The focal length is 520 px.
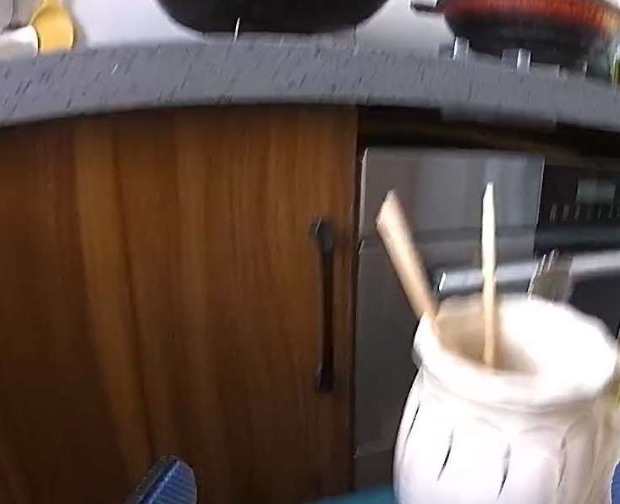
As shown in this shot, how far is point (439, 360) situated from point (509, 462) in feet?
0.156

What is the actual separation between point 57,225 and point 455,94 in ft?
1.038

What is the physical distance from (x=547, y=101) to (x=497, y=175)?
8.6 centimetres

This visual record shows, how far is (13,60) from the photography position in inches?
11.01

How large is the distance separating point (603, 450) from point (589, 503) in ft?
0.083

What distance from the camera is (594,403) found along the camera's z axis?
17.4 cm

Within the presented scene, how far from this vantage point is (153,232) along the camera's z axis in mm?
371

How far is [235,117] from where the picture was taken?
370 millimetres

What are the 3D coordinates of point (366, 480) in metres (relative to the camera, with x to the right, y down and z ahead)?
(0.054, 0.238, 0.504)

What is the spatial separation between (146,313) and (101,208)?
87 millimetres

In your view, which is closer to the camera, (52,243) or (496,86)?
(52,243)

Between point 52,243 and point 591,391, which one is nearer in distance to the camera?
point 591,391

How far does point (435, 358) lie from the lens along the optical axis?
0.616ft

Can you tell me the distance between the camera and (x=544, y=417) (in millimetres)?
167

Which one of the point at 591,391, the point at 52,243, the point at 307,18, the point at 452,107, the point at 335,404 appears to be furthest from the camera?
the point at 307,18

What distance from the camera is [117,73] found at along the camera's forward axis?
1.009 ft

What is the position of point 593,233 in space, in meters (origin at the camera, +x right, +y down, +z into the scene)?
(0.321, -0.028, 0.534)

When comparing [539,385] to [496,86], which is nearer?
[539,385]

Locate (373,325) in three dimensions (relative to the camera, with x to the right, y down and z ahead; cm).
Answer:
(5.6, 6.6, 45.8)

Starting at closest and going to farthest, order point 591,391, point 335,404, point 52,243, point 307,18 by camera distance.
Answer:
point 591,391 → point 52,243 → point 335,404 → point 307,18

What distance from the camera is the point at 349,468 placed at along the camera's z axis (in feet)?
1.609

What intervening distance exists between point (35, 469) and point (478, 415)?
0.379m

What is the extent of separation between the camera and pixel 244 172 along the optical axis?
0.383 m
